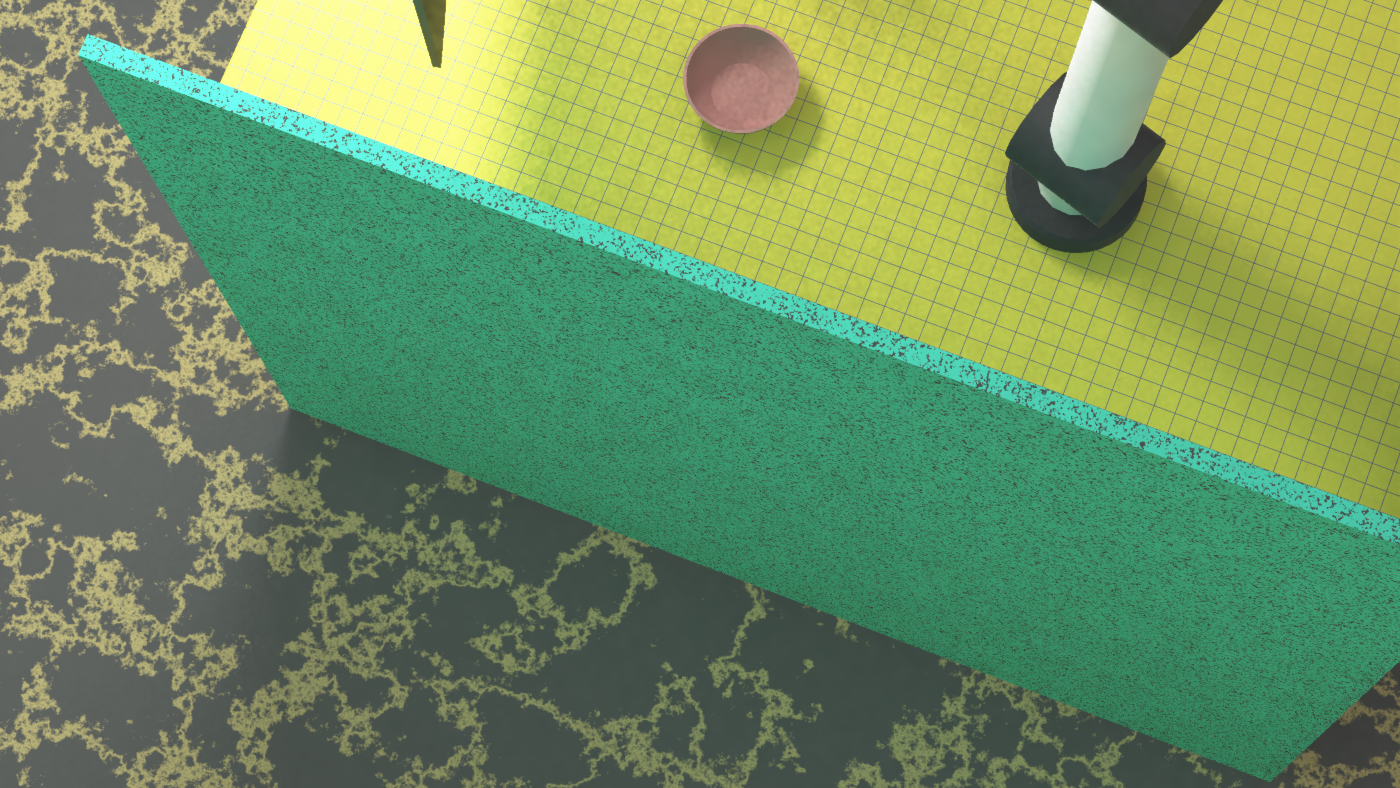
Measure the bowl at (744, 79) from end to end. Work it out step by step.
Physical size: about 11.0 cm
Edges: (683, 79), (798, 79)
Apparent size = 798 - 683 = 115 px
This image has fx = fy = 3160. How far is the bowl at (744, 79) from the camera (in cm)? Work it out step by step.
Distance = focal length * physical size / apparent size = 3160 * 11.0 / 115 = 302.3 cm
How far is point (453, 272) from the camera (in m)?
2.887
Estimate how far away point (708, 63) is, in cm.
302.5
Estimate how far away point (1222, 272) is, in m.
2.974
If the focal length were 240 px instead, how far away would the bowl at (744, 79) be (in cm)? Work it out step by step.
Distance = focal length * physical size / apparent size = 240 * 11.0 / 115 = 23.0 cm
